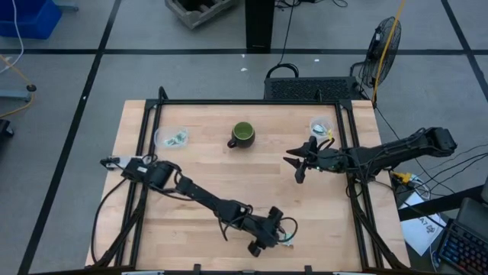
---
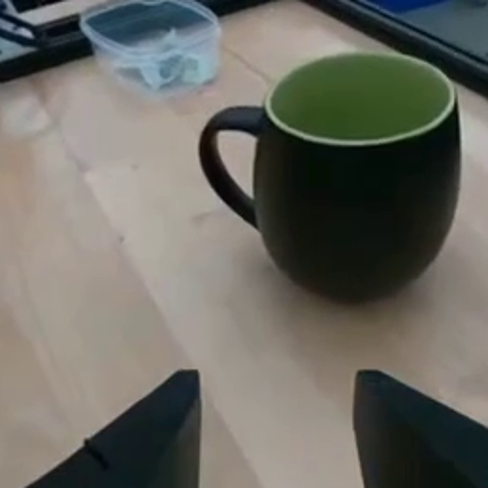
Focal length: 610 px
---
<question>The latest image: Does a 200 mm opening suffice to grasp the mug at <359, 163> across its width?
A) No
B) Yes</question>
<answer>B)</answer>
